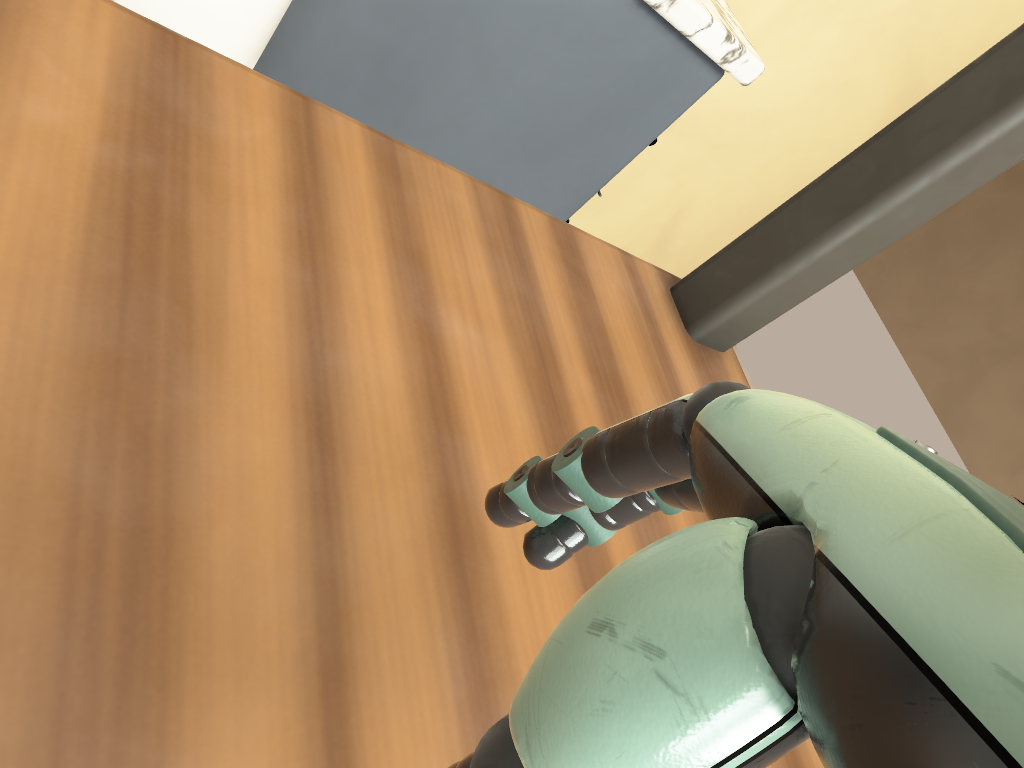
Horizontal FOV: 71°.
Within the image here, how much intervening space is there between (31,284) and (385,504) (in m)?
0.13

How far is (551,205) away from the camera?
1.50 metres

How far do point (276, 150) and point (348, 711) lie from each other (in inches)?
9.01

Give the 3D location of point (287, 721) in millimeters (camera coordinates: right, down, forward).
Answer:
(-61, 91, 194)

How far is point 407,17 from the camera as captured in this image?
1083 millimetres

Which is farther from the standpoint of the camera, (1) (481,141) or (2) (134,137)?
(1) (481,141)

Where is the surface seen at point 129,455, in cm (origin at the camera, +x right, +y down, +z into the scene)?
(-10.8, 2.0, 20.3)

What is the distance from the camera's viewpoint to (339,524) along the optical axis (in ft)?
0.78

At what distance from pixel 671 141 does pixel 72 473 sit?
175.8 cm

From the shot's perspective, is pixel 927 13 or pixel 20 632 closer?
pixel 20 632

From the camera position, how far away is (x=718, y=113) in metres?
1.71

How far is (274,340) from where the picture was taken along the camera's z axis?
0.26 m

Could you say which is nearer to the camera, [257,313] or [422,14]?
[257,313]

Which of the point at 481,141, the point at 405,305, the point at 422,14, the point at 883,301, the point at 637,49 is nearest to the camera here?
the point at 405,305

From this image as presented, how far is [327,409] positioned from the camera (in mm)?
258

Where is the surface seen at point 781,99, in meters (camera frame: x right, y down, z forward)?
(0.643, -0.679, 1.717)

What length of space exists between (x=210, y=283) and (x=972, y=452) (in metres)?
5.09

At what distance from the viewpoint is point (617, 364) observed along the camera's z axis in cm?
41.4

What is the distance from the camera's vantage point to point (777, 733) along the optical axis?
0.07m

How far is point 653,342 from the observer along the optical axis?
1.509 ft

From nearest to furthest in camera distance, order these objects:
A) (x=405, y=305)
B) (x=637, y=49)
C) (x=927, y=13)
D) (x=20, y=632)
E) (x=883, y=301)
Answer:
1. (x=20, y=632)
2. (x=405, y=305)
3. (x=637, y=49)
4. (x=927, y=13)
5. (x=883, y=301)

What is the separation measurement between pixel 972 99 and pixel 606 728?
1.445 ft

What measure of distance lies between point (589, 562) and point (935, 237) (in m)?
5.39
